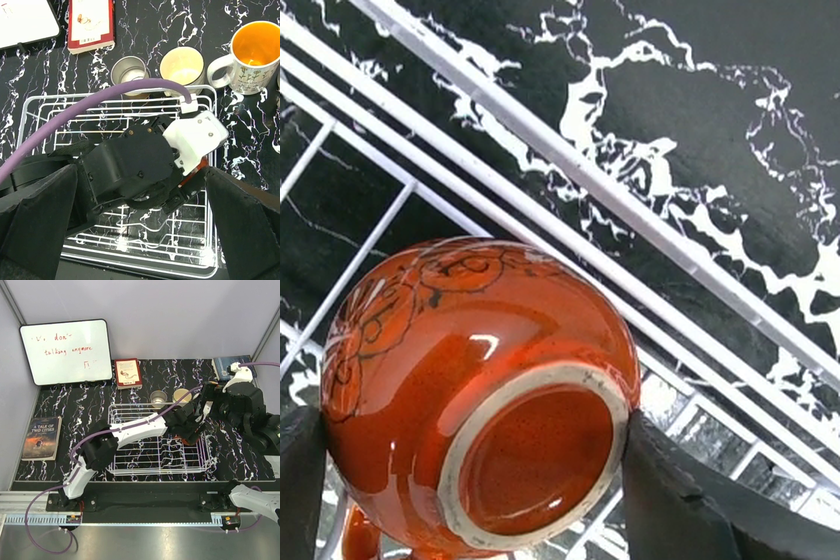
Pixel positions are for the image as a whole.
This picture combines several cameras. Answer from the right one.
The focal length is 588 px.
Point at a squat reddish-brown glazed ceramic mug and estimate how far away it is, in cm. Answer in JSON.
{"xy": [454, 360], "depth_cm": 12.0}
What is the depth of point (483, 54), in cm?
19.9
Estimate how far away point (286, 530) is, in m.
0.107
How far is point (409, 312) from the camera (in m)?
0.127
